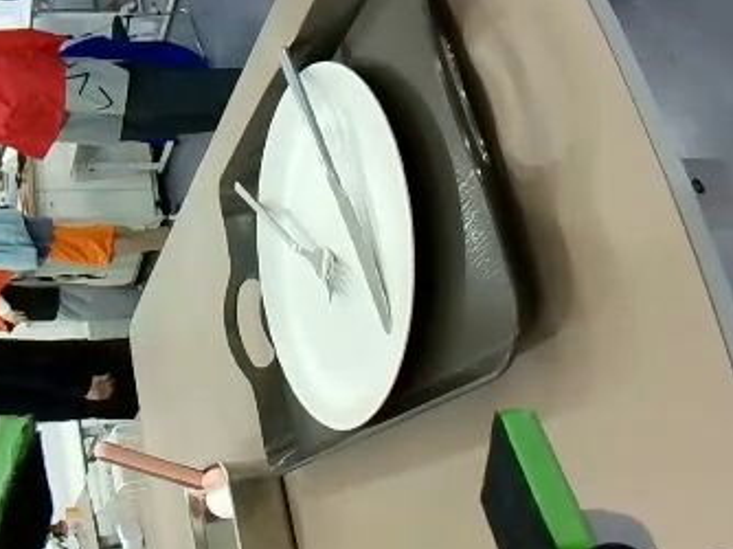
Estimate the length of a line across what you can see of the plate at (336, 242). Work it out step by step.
Real size ≈ 25.2 cm
Edges: (315, 65), (355, 427)
Size in the image = √((355 − 315)² + (427 − 65)²) = 364 px
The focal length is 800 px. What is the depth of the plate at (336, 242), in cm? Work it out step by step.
Distance from the camera = focal length × real size / size in the image = 800 × 25.2 / 364 = 55.4 cm
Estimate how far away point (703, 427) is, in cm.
28.0
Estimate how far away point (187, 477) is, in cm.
75.6
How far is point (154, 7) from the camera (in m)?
4.57
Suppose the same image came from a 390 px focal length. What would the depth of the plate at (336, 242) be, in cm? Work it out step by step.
Distance from the camera = focal length × real size / size in the image = 390 × 25.2 / 364 = 27.0 cm
